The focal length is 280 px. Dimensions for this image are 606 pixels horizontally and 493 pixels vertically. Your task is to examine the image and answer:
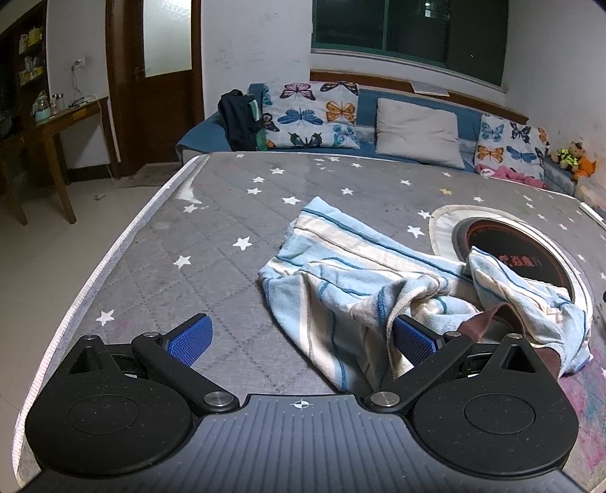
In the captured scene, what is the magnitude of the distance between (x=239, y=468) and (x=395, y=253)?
29.4 cm

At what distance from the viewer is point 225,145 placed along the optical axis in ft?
4.04

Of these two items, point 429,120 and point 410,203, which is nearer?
point 410,203

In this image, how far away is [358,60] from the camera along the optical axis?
202.5 cm

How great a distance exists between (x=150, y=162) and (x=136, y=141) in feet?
0.85

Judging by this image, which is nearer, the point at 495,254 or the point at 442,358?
the point at 442,358

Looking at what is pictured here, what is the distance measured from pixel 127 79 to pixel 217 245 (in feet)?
8.12

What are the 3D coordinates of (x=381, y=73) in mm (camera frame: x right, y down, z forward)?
(697, -1553, 2080)

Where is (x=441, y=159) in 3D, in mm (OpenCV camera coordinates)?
(869, -573, 1561)

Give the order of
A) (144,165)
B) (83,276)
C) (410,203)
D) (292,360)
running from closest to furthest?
1. (292,360)
2. (410,203)
3. (83,276)
4. (144,165)

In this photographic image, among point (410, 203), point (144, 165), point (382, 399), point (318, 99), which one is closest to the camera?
point (382, 399)

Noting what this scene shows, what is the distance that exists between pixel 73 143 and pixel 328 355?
296.2 cm

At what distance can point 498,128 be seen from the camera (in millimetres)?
1572

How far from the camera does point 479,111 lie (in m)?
1.65

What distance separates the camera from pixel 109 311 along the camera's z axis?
241 mm

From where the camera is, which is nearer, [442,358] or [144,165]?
[442,358]

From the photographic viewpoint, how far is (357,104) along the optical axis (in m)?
1.62

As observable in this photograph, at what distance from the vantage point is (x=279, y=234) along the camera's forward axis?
356 millimetres

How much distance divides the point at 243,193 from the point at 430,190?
0.34 m

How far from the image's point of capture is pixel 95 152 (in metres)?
1.98

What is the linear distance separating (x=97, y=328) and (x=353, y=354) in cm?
24.4

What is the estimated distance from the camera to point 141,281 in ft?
0.91

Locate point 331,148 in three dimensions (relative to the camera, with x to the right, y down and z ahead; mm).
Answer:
(171, -603, 1594)
